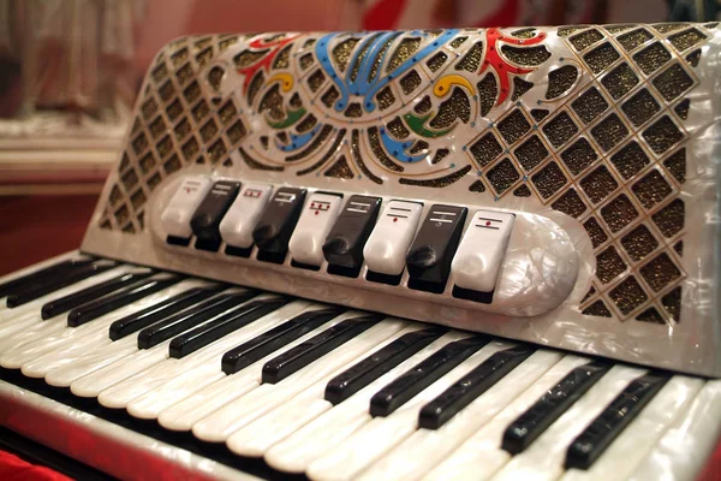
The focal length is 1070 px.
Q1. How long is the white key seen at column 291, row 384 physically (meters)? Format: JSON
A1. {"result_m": 0.110}

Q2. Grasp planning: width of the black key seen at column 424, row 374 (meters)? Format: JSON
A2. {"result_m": 0.011}

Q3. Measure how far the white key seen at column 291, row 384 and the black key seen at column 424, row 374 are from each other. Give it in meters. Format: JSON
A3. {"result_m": 0.064}

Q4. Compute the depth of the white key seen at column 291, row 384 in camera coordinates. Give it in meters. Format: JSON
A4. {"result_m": 0.509}

